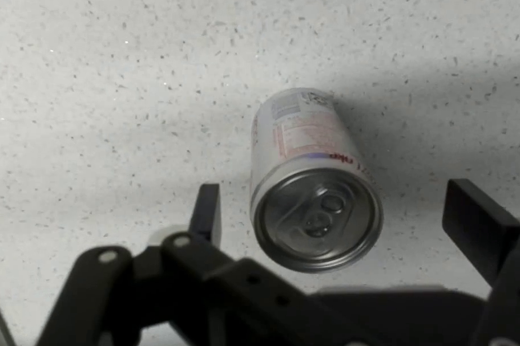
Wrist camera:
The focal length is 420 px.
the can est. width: 0.048 m
